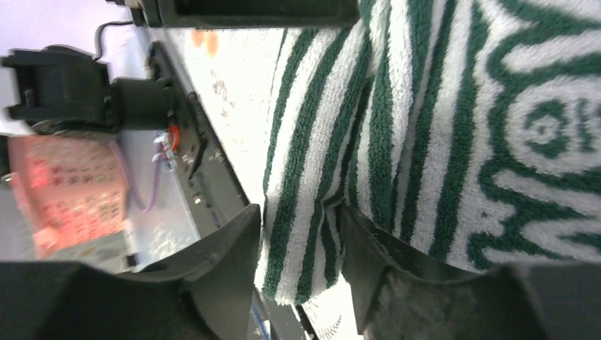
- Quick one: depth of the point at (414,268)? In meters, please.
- 0.072 m
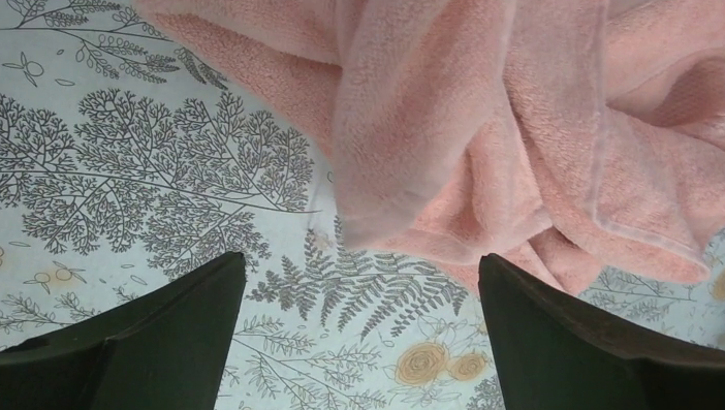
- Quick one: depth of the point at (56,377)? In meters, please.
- 0.061 m
